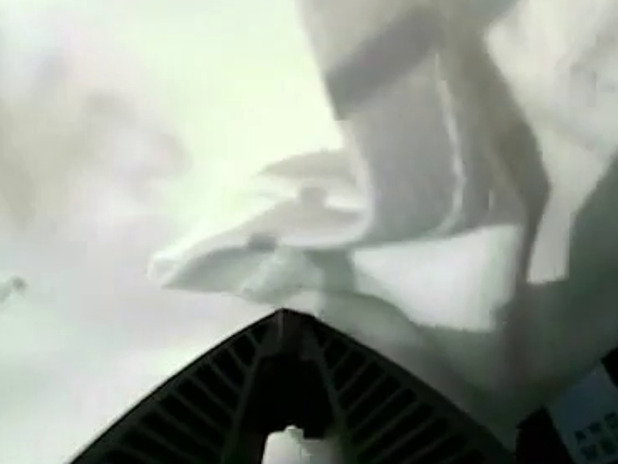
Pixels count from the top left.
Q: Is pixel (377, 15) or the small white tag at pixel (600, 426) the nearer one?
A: pixel (377, 15)
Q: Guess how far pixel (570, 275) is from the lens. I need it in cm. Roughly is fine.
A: 13
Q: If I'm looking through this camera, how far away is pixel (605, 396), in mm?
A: 140
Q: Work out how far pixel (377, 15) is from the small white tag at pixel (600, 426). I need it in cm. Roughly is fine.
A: 9
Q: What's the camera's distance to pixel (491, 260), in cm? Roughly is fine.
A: 13
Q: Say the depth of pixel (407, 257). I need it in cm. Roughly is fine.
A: 13
